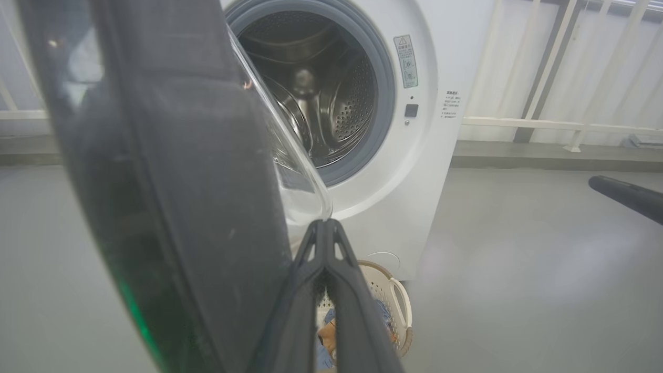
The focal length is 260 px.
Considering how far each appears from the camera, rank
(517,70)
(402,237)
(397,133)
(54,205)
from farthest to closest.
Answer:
1. (517,70)
2. (54,205)
3. (402,237)
4. (397,133)

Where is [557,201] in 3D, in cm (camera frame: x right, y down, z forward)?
(90.3, 6.3, 103.1)

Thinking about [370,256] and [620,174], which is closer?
[370,256]

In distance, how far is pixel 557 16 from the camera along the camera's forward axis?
98.9cm

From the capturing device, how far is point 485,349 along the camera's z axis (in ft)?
1.794

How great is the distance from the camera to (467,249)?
2.625 feet

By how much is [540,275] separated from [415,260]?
392mm

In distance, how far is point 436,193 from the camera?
1.726 feet

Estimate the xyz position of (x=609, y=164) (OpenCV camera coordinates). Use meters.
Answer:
(1.318, -0.102, 1.189)

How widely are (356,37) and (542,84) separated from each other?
1.190 metres

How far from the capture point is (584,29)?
0.971 metres

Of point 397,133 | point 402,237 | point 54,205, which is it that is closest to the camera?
point 397,133

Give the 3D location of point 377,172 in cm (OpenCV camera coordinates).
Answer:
(8.8, -2.8, 51.0)

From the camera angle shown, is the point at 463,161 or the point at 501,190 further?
the point at 463,161

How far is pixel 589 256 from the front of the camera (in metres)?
0.778

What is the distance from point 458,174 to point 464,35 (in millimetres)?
940

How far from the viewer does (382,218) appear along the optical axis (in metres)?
0.554

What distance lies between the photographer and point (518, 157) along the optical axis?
1261 millimetres

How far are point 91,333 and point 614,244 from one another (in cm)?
147.2

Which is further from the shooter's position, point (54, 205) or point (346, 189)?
point (54, 205)

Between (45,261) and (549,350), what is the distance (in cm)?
127.9

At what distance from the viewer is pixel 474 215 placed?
94.5cm

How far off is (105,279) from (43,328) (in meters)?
0.150
